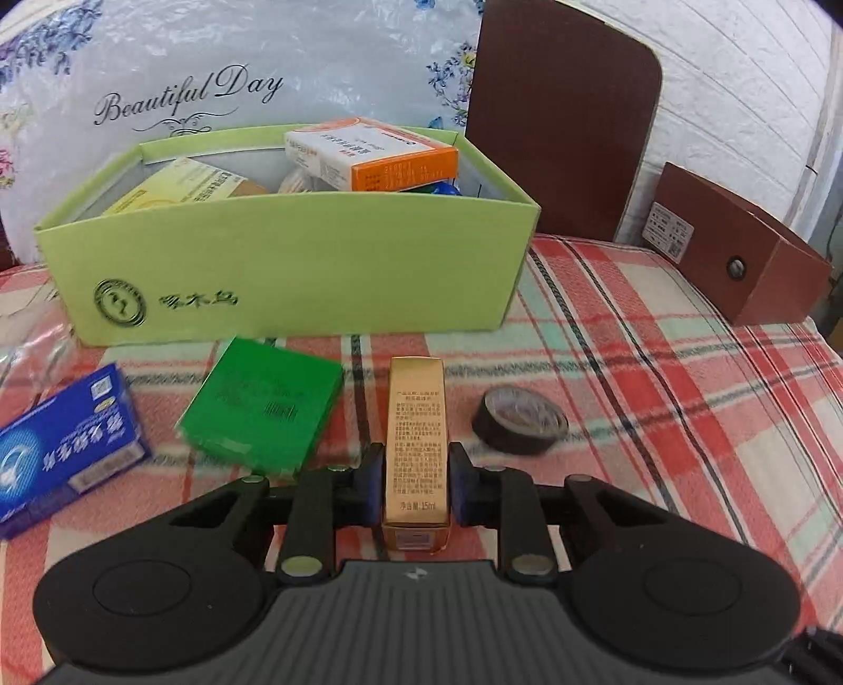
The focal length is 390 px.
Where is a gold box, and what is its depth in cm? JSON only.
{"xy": [417, 517], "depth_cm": 10.8}
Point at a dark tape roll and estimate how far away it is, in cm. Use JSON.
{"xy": [516, 419], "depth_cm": 17.9}
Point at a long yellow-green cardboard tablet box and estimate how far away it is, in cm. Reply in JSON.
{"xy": [309, 262], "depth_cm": 18.3}
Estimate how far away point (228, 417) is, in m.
0.153
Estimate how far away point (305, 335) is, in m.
0.217
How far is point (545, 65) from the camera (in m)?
0.260
